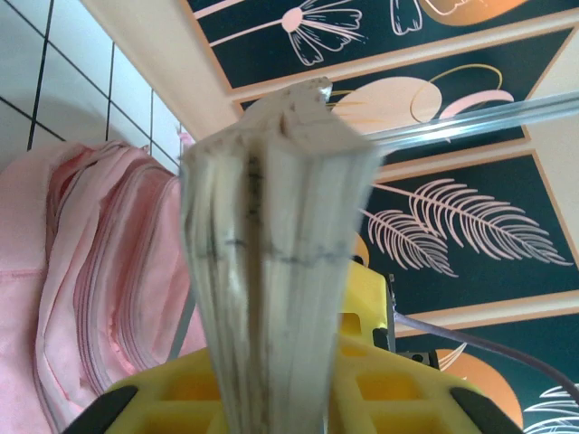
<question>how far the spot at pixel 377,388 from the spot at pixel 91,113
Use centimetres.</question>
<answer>45.4 centimetres</answer>
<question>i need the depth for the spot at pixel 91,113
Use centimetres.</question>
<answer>41.7 centimetres</answer>
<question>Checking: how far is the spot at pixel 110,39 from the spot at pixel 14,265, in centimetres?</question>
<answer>37.9 centimetres</answer>
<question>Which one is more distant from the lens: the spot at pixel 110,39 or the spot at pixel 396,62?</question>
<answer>The spot at pixel 396,62</answer>
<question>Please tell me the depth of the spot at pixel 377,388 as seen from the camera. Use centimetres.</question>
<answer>7.2 centimetres</answer>
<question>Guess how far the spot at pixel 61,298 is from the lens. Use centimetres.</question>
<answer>24.1 centimetres</answer>
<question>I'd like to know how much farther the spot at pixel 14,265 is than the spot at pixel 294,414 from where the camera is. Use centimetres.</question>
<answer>17.5 centimetres</answer>
